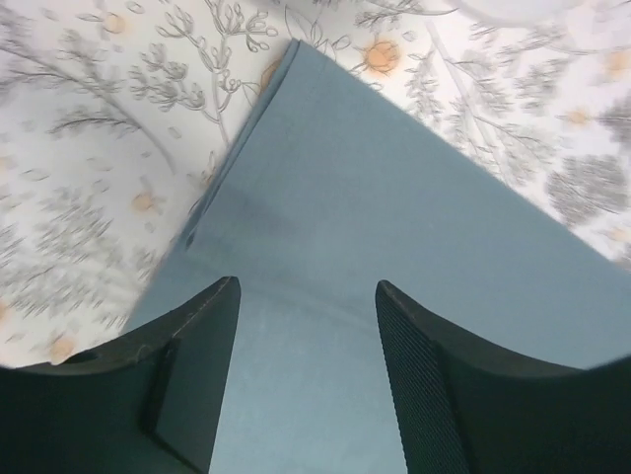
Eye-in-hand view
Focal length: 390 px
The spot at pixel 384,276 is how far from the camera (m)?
approximately 0.253 m
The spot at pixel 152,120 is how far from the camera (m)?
approximately 0.203 m
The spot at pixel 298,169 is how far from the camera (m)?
approximately 0.225 m
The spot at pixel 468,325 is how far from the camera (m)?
approximately 0.277 m
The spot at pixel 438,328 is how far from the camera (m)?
approximately 0.094 m
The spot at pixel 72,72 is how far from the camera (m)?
approximately 0.191 m
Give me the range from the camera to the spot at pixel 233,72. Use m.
approximately 0.206 m
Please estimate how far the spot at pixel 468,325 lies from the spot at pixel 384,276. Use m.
approximately 0.079 m
